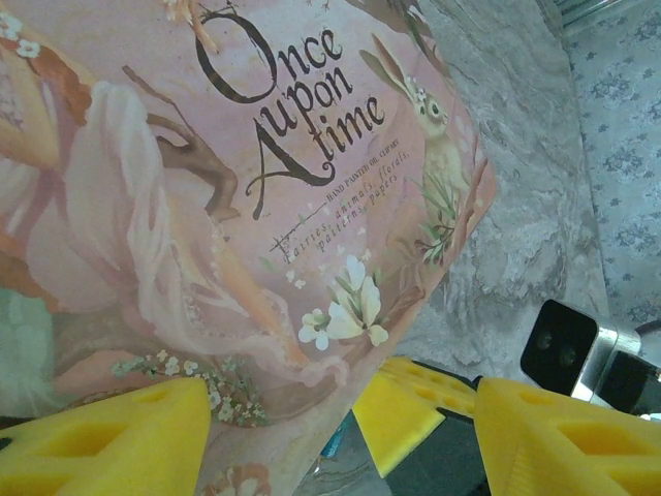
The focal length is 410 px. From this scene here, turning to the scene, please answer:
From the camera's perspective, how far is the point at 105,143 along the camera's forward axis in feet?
0.308

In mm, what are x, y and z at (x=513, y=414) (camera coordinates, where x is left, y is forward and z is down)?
(-34, 73, 30)

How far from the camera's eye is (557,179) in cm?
49.9

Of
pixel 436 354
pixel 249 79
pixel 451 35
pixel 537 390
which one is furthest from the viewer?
pixel 451 35

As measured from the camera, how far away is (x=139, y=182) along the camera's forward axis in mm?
98

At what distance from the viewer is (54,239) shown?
8.6 cm

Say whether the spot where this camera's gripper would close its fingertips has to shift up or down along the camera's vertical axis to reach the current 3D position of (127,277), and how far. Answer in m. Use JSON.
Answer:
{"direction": "up", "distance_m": 0.028}

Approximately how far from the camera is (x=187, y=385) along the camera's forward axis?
8.5 centimetres

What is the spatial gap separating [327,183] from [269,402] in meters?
0.065

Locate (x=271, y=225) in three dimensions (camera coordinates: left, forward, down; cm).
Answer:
(1.7, 12.0, -0.7)

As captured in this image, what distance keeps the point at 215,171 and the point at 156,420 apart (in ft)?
0.216

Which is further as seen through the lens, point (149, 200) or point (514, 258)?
point (514, 258)

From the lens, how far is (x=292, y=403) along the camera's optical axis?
4.44 inches

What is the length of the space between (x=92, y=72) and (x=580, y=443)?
0.126 meters

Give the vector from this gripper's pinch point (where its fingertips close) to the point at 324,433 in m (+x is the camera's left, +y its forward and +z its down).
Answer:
(0.003, 0.028, 0.021)

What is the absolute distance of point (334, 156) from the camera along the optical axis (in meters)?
0.125

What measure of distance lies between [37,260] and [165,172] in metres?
0.035

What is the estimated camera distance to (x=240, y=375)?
110mm

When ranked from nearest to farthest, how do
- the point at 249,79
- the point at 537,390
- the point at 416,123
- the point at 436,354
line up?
1. the point at 537,390
2. the point at 249,79
3. the point at 416,123
4. the point at 436,354

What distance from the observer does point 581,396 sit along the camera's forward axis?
15.3 centimetres

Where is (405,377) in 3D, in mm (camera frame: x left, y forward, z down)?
(-28, 149, 48)

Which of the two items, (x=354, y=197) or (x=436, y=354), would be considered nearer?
(x=354, y=197)

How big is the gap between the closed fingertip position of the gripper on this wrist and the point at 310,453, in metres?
0.035

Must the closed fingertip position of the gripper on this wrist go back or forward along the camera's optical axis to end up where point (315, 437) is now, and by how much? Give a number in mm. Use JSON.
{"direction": "forward", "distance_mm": 25}

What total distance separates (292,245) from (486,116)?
1.157 ft

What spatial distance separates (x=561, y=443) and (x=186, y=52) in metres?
0.120

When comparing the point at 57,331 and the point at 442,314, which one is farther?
the point at 442,314
